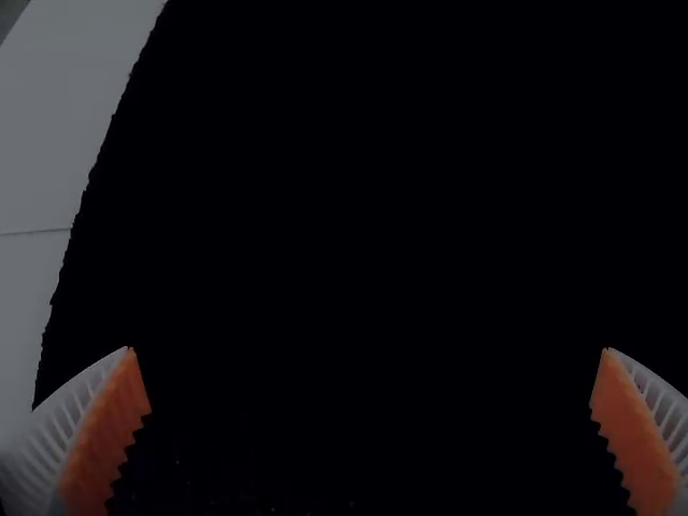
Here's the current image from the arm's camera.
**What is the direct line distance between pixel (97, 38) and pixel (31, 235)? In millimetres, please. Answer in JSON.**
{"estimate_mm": 173}

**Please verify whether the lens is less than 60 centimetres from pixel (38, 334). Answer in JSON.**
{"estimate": true}

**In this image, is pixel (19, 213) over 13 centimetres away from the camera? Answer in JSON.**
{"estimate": true}

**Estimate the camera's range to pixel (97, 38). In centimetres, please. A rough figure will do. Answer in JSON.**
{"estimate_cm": 36}

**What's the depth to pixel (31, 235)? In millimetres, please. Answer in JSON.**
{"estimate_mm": 279}

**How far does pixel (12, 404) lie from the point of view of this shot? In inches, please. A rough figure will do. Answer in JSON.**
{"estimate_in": 9}

